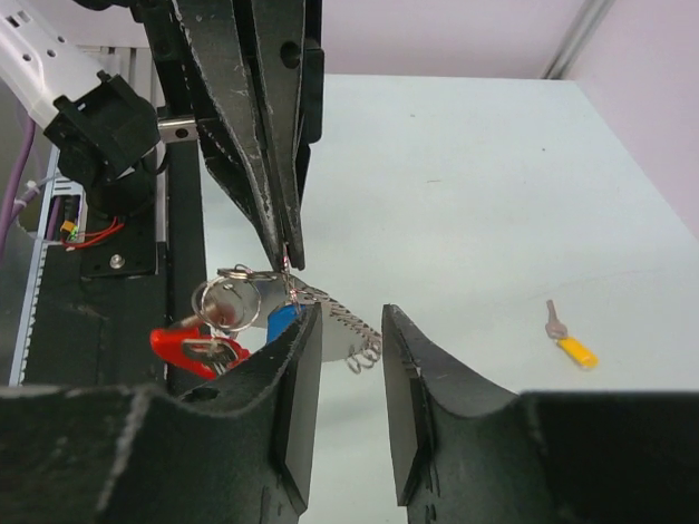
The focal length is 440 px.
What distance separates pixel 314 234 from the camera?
0.522m

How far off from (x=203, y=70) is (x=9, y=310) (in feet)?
1.286

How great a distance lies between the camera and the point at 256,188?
165 millimetres

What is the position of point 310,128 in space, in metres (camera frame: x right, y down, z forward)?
(-0.019, -0.066, 0.218)

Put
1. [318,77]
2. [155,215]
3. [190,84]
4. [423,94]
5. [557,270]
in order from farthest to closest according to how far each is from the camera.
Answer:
1. [423,94]
2. [557,270]
3. [155,215]
4. [318,77]
5. [190,84]

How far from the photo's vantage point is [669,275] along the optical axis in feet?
1.910

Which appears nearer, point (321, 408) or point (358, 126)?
point (321, 408)

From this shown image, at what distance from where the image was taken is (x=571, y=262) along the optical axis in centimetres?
56.6

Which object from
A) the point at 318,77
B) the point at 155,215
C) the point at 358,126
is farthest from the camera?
the point at 358,126

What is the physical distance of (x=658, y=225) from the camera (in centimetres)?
63.4

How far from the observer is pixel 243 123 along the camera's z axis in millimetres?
162

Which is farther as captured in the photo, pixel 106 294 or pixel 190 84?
pixel 106 294

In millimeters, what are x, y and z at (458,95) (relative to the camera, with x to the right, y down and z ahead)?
(184, -280, 727)

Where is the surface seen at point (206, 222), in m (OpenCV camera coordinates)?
(-0.166, -0.046, 0.509)

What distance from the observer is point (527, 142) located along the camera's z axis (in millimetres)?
690

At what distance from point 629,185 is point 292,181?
690mm

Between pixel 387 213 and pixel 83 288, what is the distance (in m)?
0.349

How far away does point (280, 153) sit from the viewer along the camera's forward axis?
0.166 metres

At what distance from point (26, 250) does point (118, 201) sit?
0.352 ft

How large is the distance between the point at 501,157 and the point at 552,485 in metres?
0.687

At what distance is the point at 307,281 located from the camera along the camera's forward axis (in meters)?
0.486

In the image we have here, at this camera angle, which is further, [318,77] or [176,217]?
[176,217]

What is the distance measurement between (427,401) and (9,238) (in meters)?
0.536
